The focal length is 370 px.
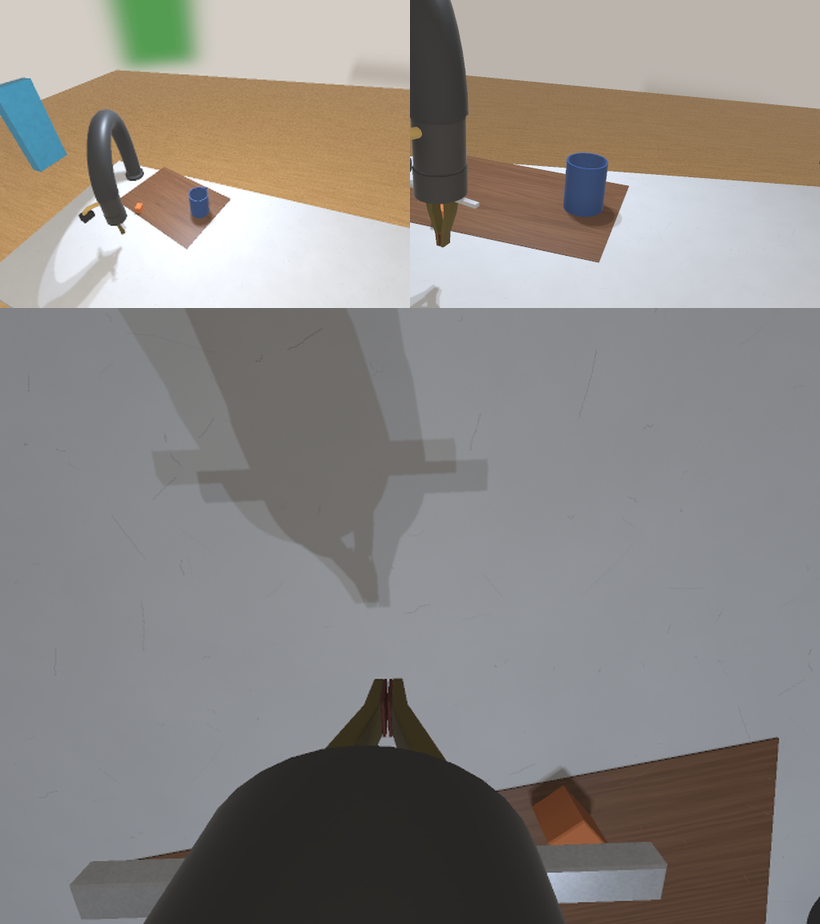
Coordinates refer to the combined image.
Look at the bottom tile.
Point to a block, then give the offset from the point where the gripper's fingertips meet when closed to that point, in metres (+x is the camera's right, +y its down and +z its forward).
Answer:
(566,820), offset (0.098, 0.084, 0.057)

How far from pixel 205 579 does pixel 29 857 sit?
0.23 m

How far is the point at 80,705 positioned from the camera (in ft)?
0.69

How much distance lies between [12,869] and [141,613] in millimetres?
209

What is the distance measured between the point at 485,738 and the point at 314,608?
0.13 meters

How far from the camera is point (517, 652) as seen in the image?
205 millimetres

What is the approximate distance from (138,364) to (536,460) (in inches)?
7.39

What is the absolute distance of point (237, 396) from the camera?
0.552ft

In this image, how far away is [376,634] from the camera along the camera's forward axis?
20.1 centimetres

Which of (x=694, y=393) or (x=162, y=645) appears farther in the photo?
(x=162, y=645)

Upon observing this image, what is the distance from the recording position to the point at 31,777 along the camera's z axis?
22.1 centimetres

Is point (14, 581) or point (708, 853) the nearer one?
point (14, 581)

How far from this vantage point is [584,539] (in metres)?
0.19

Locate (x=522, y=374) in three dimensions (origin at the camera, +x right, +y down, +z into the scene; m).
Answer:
(0.051, -0.110, 0.168)

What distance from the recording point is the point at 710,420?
0.17 meters

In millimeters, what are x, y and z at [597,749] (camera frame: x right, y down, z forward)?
(114, 81, 223)

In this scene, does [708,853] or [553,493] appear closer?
[553,493]

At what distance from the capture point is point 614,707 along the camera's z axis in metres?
0.22
